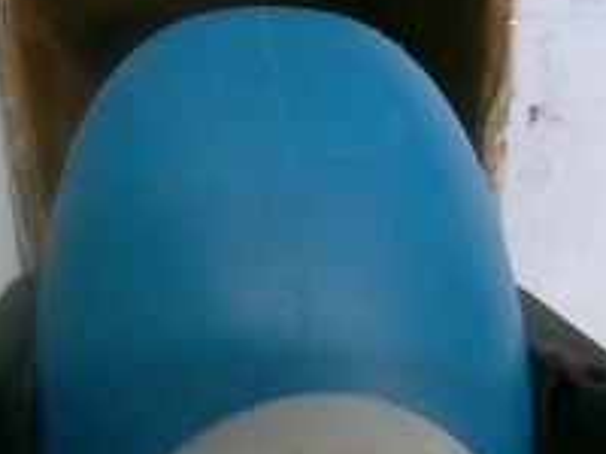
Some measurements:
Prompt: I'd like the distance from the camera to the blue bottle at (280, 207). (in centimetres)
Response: 7.5 centimetres.

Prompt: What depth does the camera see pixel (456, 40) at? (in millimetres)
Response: 152 millimetres.

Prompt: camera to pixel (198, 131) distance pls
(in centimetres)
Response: 7.8 centimetres.

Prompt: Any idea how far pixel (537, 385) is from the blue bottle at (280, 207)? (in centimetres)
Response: 4.0 centimetres.

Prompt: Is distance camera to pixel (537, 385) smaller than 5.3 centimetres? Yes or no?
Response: No.

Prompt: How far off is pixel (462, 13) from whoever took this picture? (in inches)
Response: 5.8 inches.

